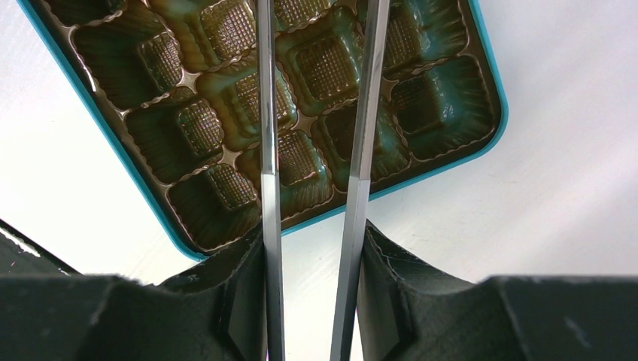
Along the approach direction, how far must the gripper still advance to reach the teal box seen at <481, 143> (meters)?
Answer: 0.033 m.
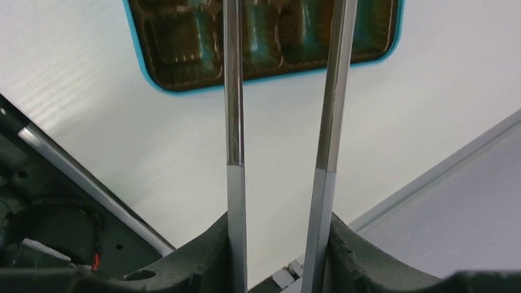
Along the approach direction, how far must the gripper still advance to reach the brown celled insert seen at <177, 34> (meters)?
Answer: 0.147 m.
